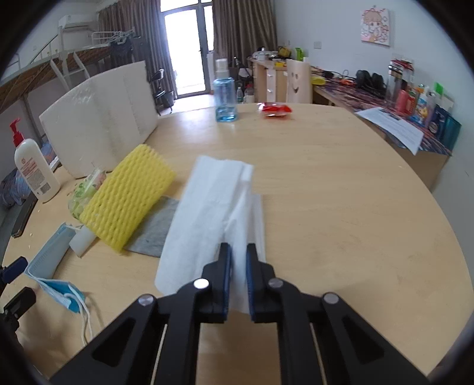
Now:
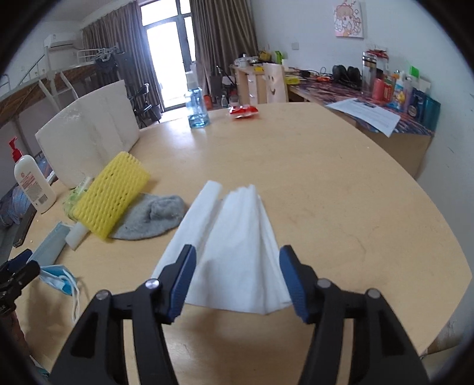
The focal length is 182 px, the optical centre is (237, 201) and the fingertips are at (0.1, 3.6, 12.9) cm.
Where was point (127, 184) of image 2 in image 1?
[148, 185]
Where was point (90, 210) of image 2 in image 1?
[103, 216]
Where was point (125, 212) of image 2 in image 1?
[144, 219]
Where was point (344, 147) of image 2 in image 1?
[379, 164]
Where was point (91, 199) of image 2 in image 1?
[103, 202]
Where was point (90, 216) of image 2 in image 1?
[102, 225]
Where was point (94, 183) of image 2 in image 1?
[107, 181]
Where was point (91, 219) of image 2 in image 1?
[103, 228]
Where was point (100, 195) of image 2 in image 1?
[114, 198]
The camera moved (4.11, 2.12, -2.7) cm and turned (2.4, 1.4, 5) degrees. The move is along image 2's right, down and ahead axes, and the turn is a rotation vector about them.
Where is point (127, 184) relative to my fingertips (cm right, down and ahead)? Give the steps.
In image 1: (148, 185)
Lens distortion: too large to triangulate
Depth by eye ≈ 20.0 cm
Right of the camera ≈ -14.0 cm
Down from the camera ≈ -2.2 cm
From the fingertips = (right, down, depth) - fingertips = (-14.0, -2.2, 20.0) - (0.1, 3.6, 12.9) = (-14.1, -5.8, 7.1) cm
Would closing now pinch that exact spot? no
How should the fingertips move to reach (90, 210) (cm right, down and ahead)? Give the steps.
In image 1: (103, 216)
Lens distortion: too large to triangulate
Depth by eye ≈ 15.9 cm
Right of the camera ≈ -16.9 cm
Down from the camera ≈ 1.0 cm
From the fingertips = (right, down, depth) - fingertips = (-16.9, 1.0, 15.9) - (0.1, 3.6, 12.9) = (-17.0, -2.6, 3.0) cm
Would closing now pinch that exact spot? no
